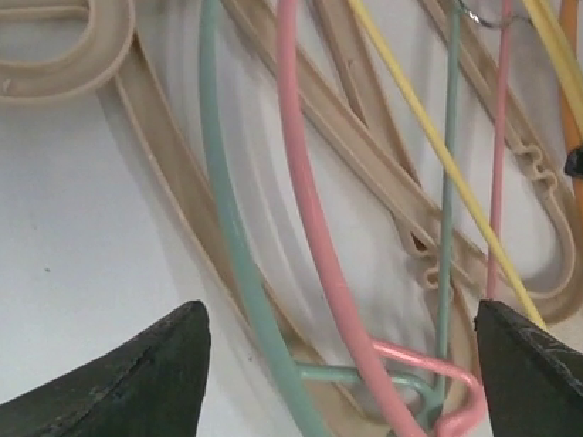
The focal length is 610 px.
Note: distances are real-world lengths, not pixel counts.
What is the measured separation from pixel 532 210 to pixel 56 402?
9.93 inches

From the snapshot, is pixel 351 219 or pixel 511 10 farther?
pixel 511 10

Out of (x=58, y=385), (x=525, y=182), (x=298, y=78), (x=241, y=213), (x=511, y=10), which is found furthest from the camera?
(x=511, y=10)

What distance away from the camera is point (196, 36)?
258 millimetres

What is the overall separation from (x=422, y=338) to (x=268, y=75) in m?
0.129

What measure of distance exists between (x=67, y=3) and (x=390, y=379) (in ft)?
0.622

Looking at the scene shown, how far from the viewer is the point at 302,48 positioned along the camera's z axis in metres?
0.267

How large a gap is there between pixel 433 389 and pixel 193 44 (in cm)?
16.9

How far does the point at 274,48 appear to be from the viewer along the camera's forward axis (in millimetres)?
262

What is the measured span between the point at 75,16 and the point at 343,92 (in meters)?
0.112

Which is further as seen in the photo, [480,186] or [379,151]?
[480,186]

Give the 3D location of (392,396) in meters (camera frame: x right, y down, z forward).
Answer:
(0.036, 0.063, 0.211)

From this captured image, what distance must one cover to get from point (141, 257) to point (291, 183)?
67 mm

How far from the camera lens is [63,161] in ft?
0.751

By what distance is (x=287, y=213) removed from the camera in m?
0.249

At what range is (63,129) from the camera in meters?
0.232

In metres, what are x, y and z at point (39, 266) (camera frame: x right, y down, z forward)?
(-0.085, 0.016, 0.216)

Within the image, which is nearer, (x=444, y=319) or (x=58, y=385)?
(x=58, y=385)

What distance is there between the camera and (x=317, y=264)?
0.722 ft

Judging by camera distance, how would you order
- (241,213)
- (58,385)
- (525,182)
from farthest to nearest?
(525,182)
(241,213)
(58,385)

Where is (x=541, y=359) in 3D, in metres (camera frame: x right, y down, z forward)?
(0.042, 0.024, 0.098)

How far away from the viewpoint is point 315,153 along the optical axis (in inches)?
10.21

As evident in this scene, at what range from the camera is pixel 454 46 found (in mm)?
298
